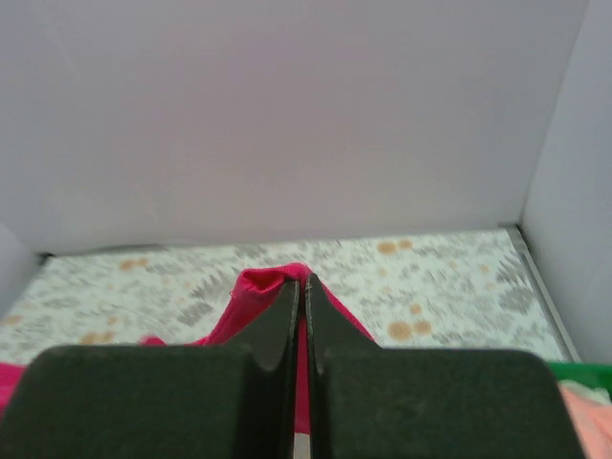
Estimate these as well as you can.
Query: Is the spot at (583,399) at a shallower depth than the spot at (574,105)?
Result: Yes
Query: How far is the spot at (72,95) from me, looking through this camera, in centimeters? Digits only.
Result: 68.2
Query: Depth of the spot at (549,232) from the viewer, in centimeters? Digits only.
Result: 67.7
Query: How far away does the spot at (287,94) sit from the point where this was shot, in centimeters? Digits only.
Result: 64.8
